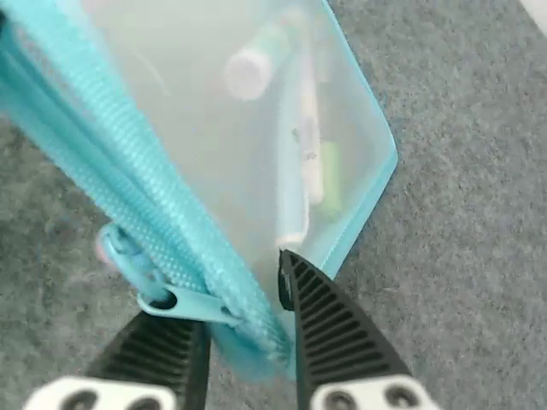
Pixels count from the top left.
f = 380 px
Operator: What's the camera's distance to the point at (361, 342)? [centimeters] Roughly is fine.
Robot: 9
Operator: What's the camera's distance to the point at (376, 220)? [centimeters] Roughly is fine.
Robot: 25
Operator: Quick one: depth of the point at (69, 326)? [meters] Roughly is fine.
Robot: 0.20
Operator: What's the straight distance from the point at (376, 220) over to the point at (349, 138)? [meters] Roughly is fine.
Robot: 0.06
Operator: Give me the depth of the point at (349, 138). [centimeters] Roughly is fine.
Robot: 24
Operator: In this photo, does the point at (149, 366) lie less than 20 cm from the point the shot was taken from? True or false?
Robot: True
